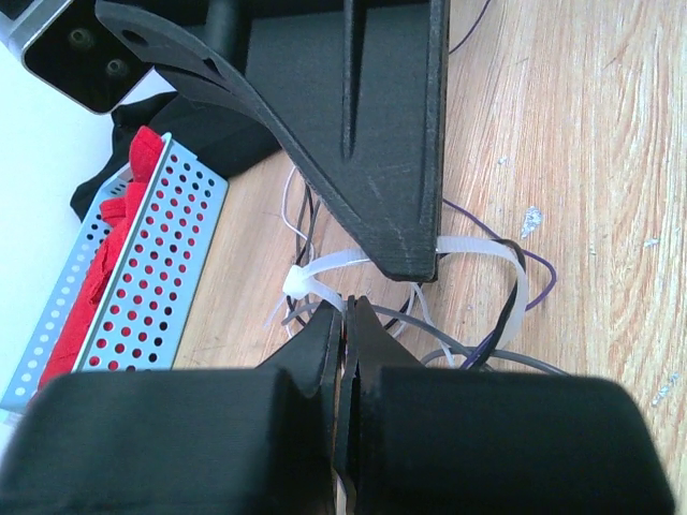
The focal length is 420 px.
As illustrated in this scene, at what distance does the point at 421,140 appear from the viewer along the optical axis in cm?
10.5

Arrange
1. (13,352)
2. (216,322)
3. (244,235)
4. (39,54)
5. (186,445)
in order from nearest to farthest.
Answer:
(186,445)
(39,54)
(216,322)
(244,235)
(13,352)

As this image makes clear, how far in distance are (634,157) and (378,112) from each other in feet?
0.478

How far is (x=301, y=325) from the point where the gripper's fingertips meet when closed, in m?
0.153

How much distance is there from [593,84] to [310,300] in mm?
213

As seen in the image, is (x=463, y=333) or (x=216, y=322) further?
(x=216, y=322)

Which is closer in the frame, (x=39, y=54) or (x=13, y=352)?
(x=39, y=54)

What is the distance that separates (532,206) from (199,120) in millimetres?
435

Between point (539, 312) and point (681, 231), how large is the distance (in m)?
0.062

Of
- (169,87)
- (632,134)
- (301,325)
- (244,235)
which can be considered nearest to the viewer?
(632,134)

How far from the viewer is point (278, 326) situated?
315mm

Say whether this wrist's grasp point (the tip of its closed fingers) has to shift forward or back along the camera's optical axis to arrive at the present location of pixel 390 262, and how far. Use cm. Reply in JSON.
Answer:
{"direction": "back", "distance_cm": 4.6}

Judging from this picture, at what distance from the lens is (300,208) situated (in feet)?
1.195

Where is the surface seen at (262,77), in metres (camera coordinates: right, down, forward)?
(-0.023, -0.051, 0.118)

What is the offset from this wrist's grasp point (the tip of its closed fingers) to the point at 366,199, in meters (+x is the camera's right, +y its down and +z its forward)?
(0.012, -0.033, -0.043)

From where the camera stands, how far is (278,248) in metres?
0.360

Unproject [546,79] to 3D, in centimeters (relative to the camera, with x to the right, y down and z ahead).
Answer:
(11.7, -10.3, 23.9)

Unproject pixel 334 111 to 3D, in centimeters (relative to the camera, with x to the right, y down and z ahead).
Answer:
(-0.2, -3.9, 11.2)

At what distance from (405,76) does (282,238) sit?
264mm

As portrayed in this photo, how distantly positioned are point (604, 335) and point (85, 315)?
0.475m

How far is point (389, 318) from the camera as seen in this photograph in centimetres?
24.3

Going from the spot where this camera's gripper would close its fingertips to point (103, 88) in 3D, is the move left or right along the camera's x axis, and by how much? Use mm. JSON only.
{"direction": "left", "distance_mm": 91}

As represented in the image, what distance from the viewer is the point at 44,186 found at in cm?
55.0

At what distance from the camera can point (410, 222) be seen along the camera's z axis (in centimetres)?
10.3

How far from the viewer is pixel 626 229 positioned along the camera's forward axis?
17.7cm

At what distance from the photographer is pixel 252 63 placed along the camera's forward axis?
120mm

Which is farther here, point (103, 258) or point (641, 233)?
point (103, 258)
